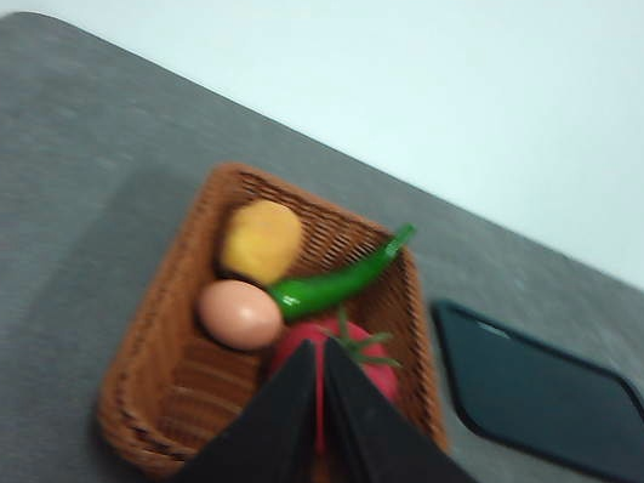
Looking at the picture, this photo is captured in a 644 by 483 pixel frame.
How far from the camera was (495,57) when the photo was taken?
701mm

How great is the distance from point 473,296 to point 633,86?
0.37 meters

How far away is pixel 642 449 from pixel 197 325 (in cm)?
45.7

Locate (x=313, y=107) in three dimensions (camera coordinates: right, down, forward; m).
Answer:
(-0.011, -0.181, 0.737)

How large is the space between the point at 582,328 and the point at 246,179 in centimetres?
49.0

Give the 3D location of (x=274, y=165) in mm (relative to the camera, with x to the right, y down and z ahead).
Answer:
(-56, -90, 651)

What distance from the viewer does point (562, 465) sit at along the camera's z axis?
47.8 centimetres

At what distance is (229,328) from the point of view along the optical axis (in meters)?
0.36

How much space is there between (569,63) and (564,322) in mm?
330

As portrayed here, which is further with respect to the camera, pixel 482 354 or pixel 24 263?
pixel 482 354

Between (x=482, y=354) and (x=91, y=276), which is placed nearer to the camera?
(x=91, y=276)

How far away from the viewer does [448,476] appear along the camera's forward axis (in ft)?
0.24

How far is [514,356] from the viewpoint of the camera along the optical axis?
569 millimetres

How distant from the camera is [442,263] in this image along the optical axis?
2.164 ft

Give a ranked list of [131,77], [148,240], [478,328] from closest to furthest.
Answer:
[148,240] → [478,328] → [131,77]

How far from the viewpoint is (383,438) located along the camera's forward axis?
0.08 metres

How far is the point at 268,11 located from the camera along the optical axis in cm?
66.4
